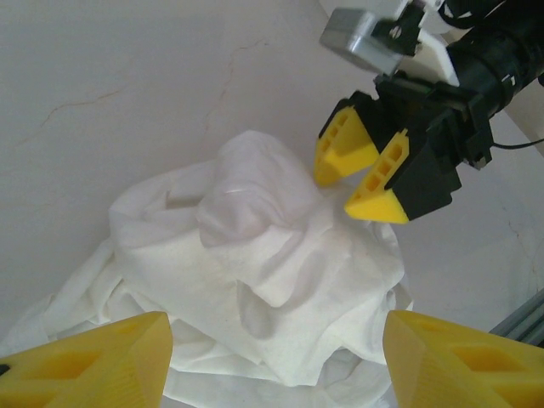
- pixel (379, 325) observed depth: 10.0 inches
- depth reading for pixel (402, 84): 9.0 inches
- closer to viewer pixel (147, 53) vs pixel (342, 393): pixel (342, 393)
- depth at pixel (2, 240): 10.9 inches
- Distance (pixel (342, 393), pixel (147, 53)): 17.4 inches
